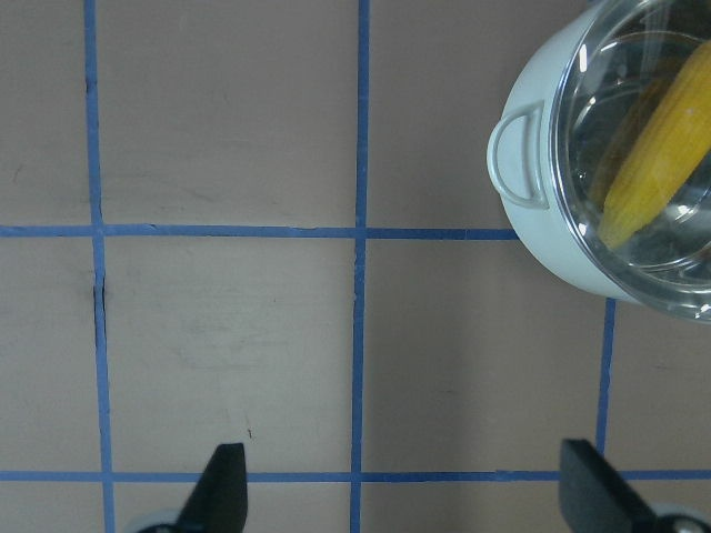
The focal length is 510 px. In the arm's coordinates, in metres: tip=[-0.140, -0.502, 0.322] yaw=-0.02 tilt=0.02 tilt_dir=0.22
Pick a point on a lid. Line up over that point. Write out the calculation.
Lid: at (630, 124)
Spot straight below the gripper: (365, 295)
Offset right in the picture ≈ 0.220 m
Offset up in the picture ≈ 0.147 m
Picture right, in the arm's axes = (cos(yaw), sin(yaw)) = (cos(-0.02), sin(-0.02)) = (1.000, -0.020)
Picture up, in the arm's axes = (-sin(yaw), cos(yaw)) = (0.020, 1.000)
Move = offset right × picture right + offset up × picture up = 0.220 × (1.000, -0.020) + 0.147 × (0.020, 1.000) = (0.223, 0.143) m
Target = tip + move = (-0.140, -0.502) + (0.223, 0.143) = (0.083, -0.359) m
Distance to move = √(0.223² + 0.143²) = 0.265 m
Lined up already (within 0.02 m)? 0.265 ≥ 0.02, so no
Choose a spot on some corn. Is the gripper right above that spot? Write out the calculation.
Corn: at (672, 144)
Spot straight below the gripper: (365, 295)
Offset right in the picture ≈ 0.228 m
Offset up in the picture ≈ 0.125 m
Picture right, in the arm's axes = (cos(yaw), sin(yaw)) = (cos(-0.02), sin(-0.02)) = (1.000, -0.020)
Picture up, in the arm's axes = (-sin(yaw), cos(yaw)) = (0.020, 1.000)
Move = offset right × picture right + offset up × picture up = 0.228 × (1.000, -0.020) + 0.125 × (0.020, 1.000) = (0.231, 0.120) m
Target = tip + move = (-0.140, -0.502) + (0.231, 0.120) = (0.091, -0.382) m
Distance to move = √(0.231² + 0.120²) = 0.260 m
Lined up (within 0.02 m)? 0.260 ≥ 0.02, so no
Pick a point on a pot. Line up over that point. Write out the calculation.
Pot: at (563, 136)
Spot straight below the gripper: (365, 295)
Offset right in the picture ≈ 0.129 m
Offset up in the picture ≈ 0.126 m
Picture right, in the arm's axes = (cos(yaw), sin(yaw)) = (cos(-0.02), sin(-0.02)) = (1.000, -0.020)
Picture up, in the arm's axes = (-sin(yaw), cos(yaw)) = (0.020, 1.000)
Move = offset right × picture right + offset up × picture up = 0.129 × (1.000, -0.020) + 0.126 × (0.020, 1.000) = (0.132, 0.123) m
Target = tip + move = (-0.140, -0.502) + (0.132, 0.123) = (-0.008, -0.379) m
Distance to move = √(0.132² + 0.123²) = 0.180 m
Lined up already (within 0.02 m)? 0.180 ≥ 0.02, so no
